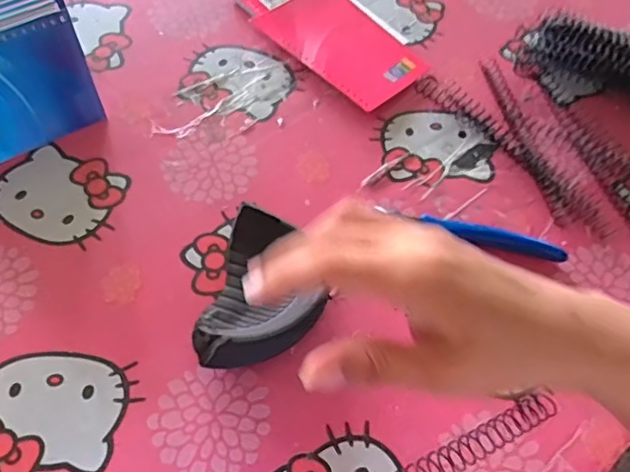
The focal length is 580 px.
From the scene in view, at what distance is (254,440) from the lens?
31.7 cm

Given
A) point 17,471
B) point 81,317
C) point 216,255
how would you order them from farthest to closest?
point 216,255
point 81,317
point 17,471

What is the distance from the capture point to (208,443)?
0.312m

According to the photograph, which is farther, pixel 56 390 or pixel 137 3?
pixel 137 3

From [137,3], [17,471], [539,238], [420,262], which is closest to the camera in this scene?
[420,262]

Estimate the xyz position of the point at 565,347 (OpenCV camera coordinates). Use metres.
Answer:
(0.097, 0.044, 0.239)

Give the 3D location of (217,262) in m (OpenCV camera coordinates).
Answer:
(-0.063, 0.017, 0.367)

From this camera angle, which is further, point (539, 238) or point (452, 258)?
point (539, 238)

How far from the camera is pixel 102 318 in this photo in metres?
0.336

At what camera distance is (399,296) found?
0.778ft

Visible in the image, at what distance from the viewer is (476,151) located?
0.447m

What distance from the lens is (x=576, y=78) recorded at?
493 millimetres

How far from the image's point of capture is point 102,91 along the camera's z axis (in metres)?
0.423

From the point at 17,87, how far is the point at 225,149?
14.5 centimetres

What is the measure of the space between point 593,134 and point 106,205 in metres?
0.358

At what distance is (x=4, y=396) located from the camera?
305 mm

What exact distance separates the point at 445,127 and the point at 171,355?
26.7 cm

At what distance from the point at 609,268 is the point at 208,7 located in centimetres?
36.7

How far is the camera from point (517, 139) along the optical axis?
17.59 inches

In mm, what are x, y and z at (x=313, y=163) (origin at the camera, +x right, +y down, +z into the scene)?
(-2, -52, 419)

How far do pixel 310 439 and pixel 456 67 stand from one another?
12.62 inches

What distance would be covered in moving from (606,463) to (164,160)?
327mm
